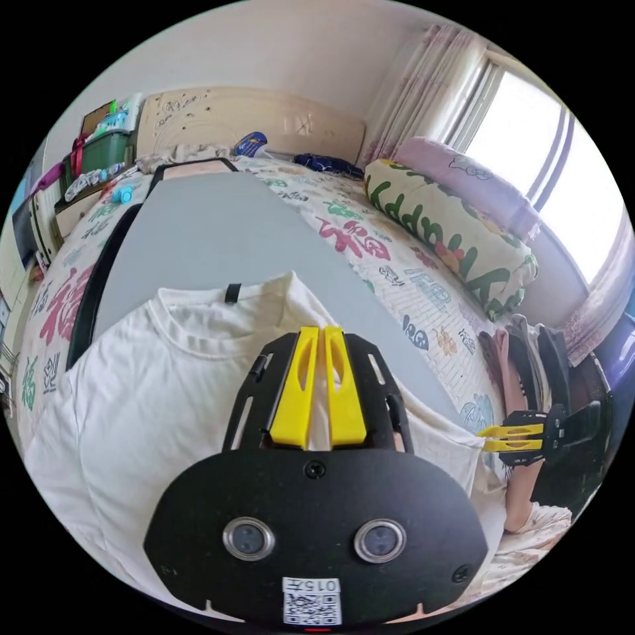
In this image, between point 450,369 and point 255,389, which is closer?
point 255,389

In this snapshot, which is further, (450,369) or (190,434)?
(450,369)

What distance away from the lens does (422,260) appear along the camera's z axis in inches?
25.87

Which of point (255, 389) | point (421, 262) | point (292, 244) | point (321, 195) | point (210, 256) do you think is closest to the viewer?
point (255, 389)

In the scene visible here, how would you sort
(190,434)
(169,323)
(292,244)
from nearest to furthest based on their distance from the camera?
(190,434) < (169,323) < (292,244)

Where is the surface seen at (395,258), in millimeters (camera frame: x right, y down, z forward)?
(253, -214, 566)

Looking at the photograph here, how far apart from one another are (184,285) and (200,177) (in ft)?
2.774

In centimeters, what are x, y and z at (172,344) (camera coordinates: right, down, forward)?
(-20.4, 2.9, 20.9)

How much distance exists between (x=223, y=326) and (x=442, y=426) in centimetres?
37.7

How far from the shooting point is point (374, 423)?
0.064m

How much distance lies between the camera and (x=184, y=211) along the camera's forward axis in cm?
41.4

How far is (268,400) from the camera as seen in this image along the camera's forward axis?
0.073 m

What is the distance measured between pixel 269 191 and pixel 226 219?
0.347 meters

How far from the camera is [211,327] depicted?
0.793 feet

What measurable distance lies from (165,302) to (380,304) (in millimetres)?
404

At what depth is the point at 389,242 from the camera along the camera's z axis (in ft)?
2.143

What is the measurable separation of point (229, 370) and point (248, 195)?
662 millimetres

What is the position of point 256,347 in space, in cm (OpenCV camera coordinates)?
(-8.5, 3.3, 23.9)

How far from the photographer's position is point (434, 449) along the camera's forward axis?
8.59 inches

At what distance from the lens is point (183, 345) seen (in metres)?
0.214

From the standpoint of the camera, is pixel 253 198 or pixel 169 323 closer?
pixel 169 323

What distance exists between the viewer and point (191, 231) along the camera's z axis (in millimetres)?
362

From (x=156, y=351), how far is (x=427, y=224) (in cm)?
105.2
